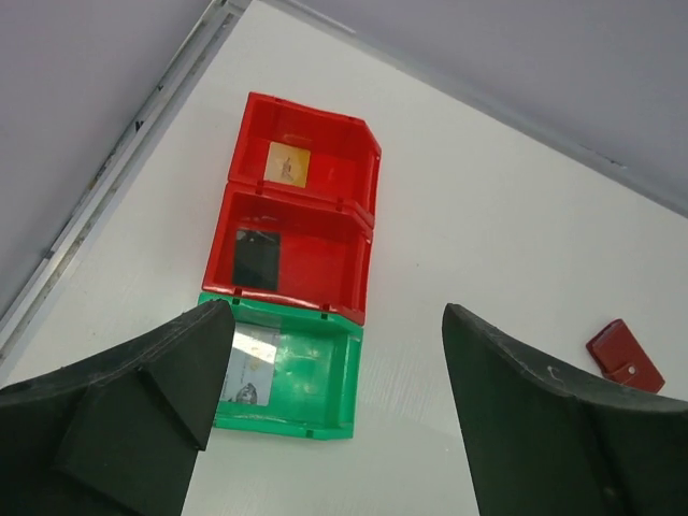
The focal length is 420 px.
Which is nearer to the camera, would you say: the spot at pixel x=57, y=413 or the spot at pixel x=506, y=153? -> It's the spot at pixel x=57, y=413.
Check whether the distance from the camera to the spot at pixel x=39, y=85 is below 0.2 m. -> No
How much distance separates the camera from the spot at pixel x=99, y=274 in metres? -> Estimated at 0.462 m.
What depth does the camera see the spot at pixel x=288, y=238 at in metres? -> Maybe 0.526 m.
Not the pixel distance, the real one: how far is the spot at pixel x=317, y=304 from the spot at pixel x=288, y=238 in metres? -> It's about 0.128 m.
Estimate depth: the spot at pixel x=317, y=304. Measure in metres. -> 0.430 m.
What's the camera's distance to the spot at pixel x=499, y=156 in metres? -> It's roughly 0.655 m from the lens.
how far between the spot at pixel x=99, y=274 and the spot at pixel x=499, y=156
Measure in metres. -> About 0.575 m.
